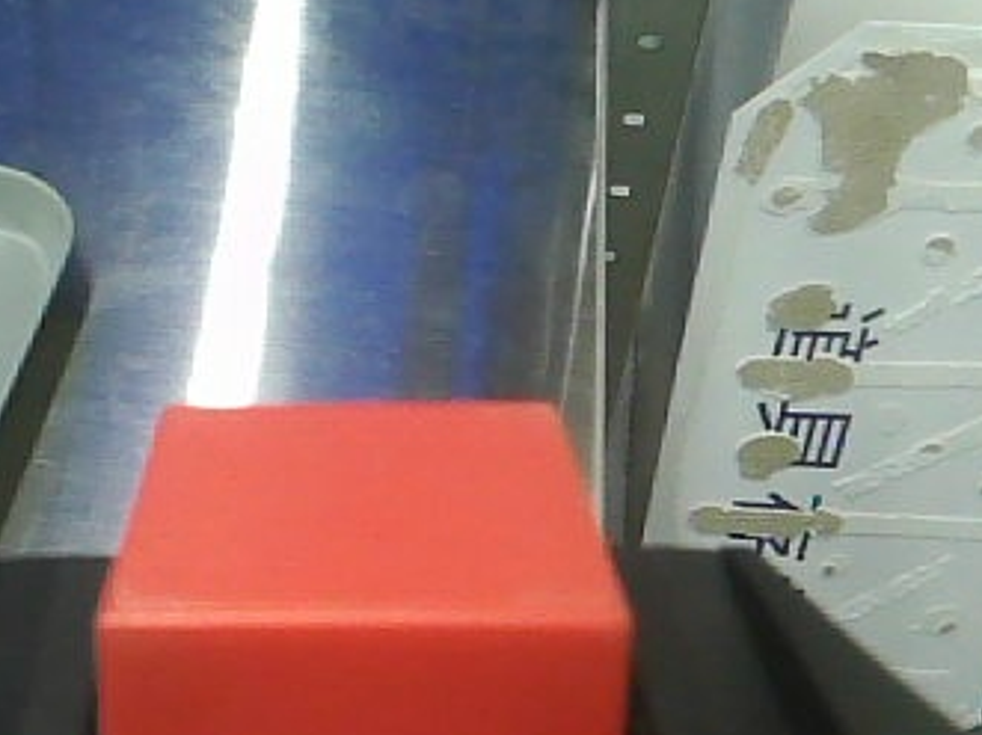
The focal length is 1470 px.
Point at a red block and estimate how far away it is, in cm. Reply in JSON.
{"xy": [366, 629], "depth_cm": 8.6}
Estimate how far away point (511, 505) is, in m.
0.097
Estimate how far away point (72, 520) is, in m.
0.344
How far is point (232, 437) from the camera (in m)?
0.105
